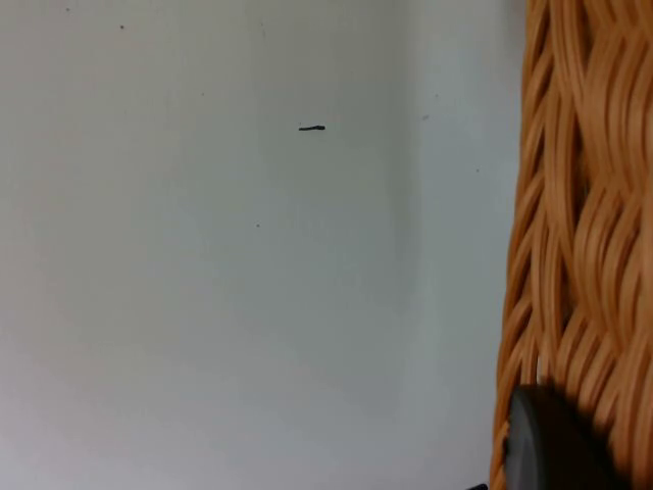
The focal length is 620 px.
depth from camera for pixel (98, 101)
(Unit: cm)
That's 28.0 centimeters.
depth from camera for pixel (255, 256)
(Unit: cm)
That's 32.1 centimeters.
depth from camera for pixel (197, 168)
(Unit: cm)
That's 30.2 centimeters.
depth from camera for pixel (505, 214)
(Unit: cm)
That's 38.1 centimeters.
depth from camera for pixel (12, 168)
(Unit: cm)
That's 27.1 centimeters.
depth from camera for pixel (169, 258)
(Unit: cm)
That's 30.4 centimeters.
